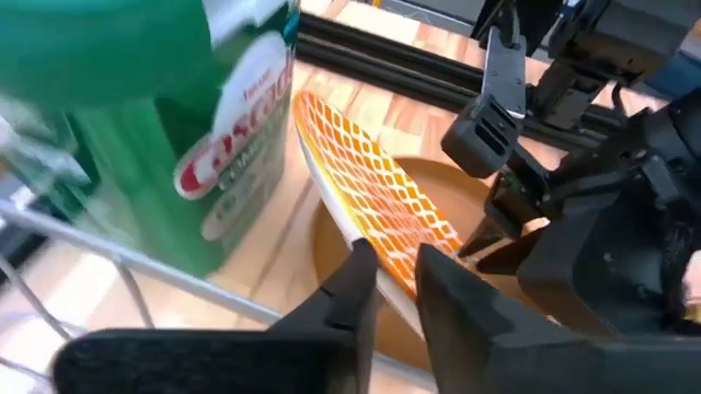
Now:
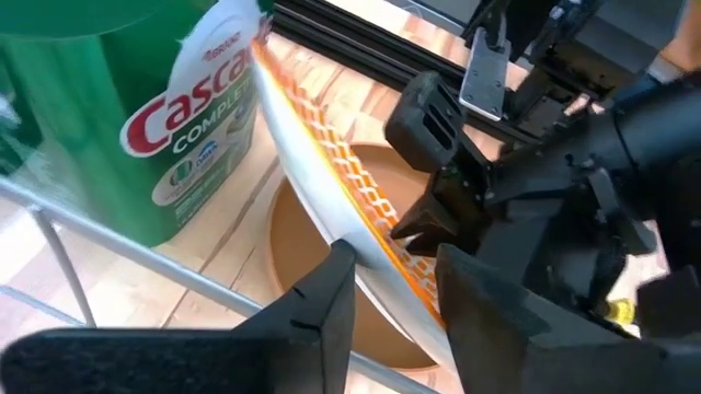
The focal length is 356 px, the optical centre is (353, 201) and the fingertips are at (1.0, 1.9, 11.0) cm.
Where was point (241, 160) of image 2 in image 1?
[276, 186]
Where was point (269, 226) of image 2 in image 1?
[311, 252]
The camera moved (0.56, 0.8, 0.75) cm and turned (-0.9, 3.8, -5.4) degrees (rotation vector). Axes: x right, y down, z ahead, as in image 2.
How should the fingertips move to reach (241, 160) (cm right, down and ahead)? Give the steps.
In image 1: (276, 186)
Lens distortion: small
Corrected for the turn = (276, 186) rotated by (0.9, -3.8, 5.4) degrees = (253, 172)
Parallax in x = 253 - 241 = 12 px
Pixels from centre = 253 - 353 = -100 px
Depth = (focal length * move right - pixels from centre * move ahead) / parallax = (356 * 0.56 - (-100) * 0.75) / 12 = (199.36 - (-75)) / 12 = 274.36 / 12 = 22.9 cm
Right of the camera = (x - centre x) * depth / focal length = (241 - 353) * 22.9 / 356 = -7.2 cm
Down from the camera = (y - centre y) * depth / focal length = (160 - 201) * 22.9 / 356 = -2.6 cm
From the fingertips = (right, down, depth) - fingertips = (-7.2, -2.6, 22.9) - (1.0, 1.9, 11.0) = (-8.2, -4.5, 11.9) cm
Between the fingers? no
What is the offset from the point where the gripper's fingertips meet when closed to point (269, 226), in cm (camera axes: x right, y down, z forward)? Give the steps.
In image 1: (311, 252)
Lens distortion: small, but the point shifts too little to triangulate reliably
Depth by eye: about 19.9 cm
Right of the camera = (x - centre x) * depth / focal length = (269 - 353) * 19.9 / 356 = -4.7 cm
Down from the camera = (y - centre y) * depth / focal length = (226 - 201) * 19.9 / 356 = 1.4 cm
From the fingertips = (right, down, depth) - fingertips = (-4.7, 1.4, 19.9) - (1.0, 1.9, 11.0) = (-5.7, -0.5, 8.9) cm
Between the fingers? no
